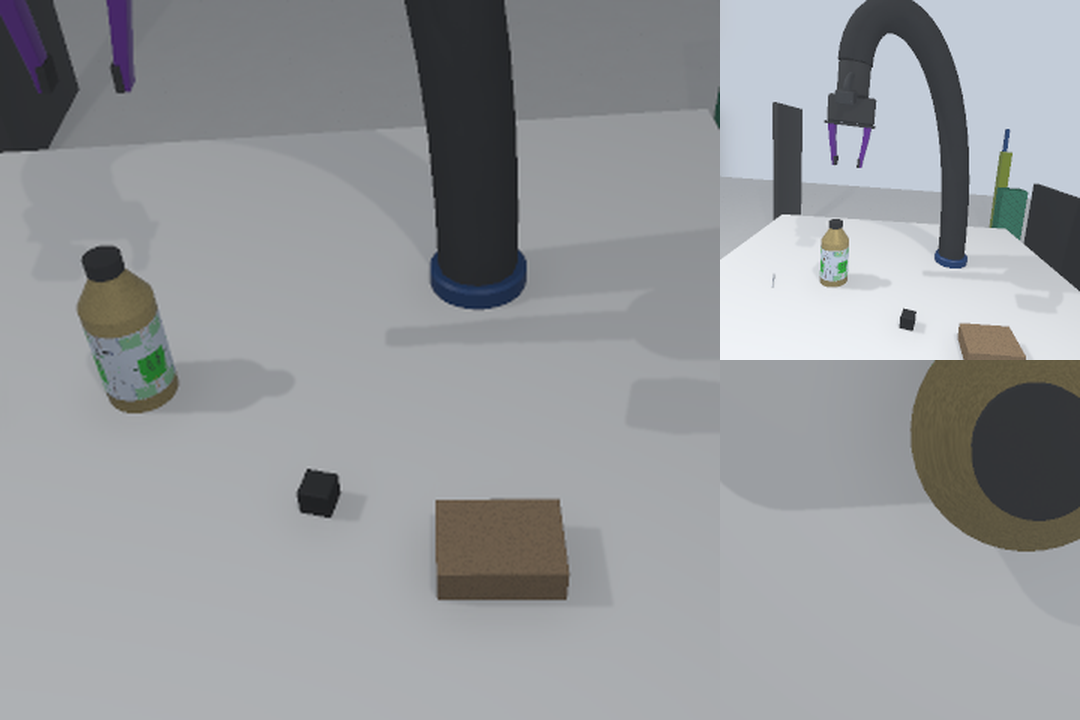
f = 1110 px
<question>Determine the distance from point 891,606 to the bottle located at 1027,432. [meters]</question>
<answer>Around 0.163m</answer>
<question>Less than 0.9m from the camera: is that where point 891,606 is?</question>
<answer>Yep</answer>
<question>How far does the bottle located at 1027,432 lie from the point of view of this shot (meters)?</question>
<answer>Around 0.244m</answer>
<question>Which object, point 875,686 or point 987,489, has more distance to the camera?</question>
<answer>Point 875,686</answer>
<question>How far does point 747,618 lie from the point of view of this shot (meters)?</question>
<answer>Around 0.400m</answer>
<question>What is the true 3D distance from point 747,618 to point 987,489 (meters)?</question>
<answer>Around 0.175m</answer>
